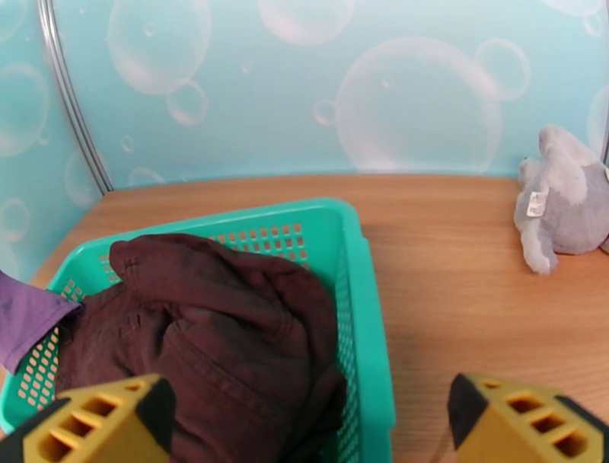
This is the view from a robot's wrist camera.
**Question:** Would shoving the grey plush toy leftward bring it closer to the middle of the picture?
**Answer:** Yes

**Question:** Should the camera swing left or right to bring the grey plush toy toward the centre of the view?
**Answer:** Right

